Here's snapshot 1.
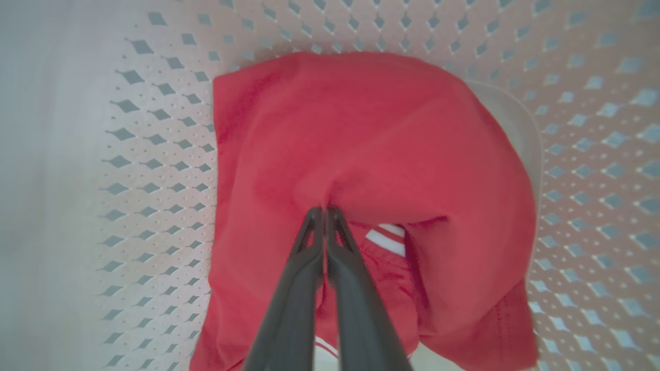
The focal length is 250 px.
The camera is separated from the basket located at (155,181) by 131 millimeters.
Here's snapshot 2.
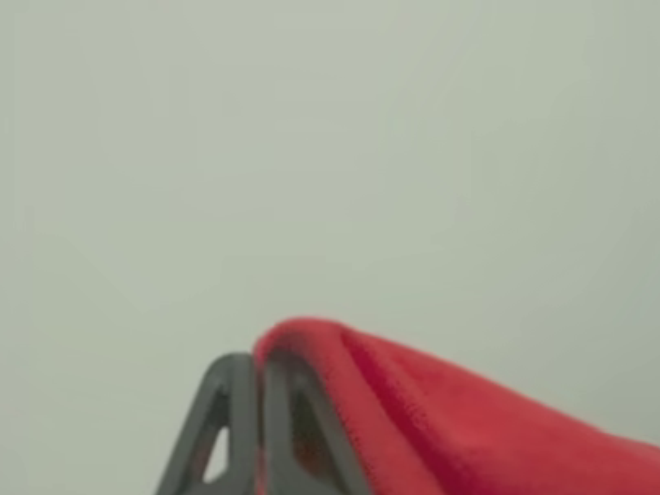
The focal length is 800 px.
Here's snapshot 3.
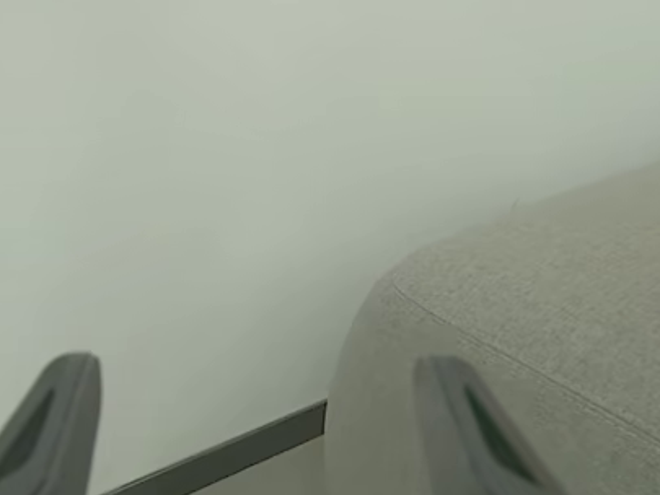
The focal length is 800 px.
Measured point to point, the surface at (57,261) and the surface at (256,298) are 222 millimeters apart.
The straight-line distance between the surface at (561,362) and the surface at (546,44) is 564 millimeters.
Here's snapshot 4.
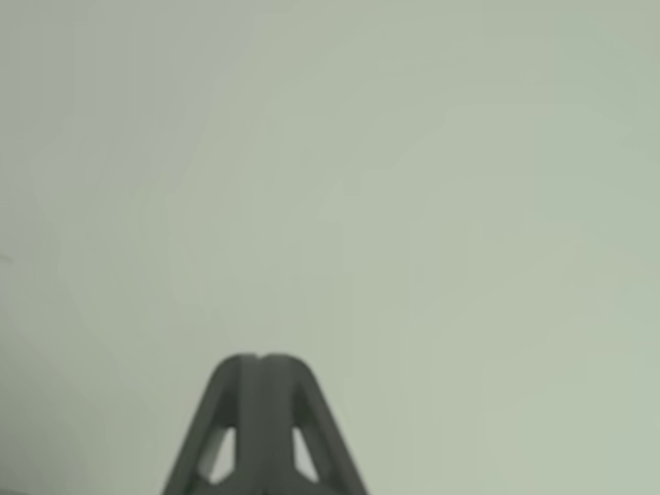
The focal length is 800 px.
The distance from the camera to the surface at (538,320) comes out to 877 millimeters.
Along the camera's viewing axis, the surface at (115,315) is 855 millimeters out.
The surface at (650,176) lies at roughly 795 millimeters from the camera.
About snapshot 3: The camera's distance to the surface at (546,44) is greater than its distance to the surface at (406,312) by 369 millimeters.
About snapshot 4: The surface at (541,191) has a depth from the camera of 801 millimeters.
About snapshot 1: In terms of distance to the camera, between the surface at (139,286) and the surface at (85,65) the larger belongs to the surface at (139,286).
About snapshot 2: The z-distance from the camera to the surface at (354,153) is 697 millimeters.
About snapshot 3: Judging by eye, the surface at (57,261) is 680 millimeters from the camera.
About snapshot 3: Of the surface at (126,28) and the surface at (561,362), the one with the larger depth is the surface at (126,28).
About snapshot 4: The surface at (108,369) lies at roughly 892 millimeters from the camera.
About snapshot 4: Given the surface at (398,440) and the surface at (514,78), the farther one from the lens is the surface at (398,440).
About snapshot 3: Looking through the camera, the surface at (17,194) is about 640 millimeters away.
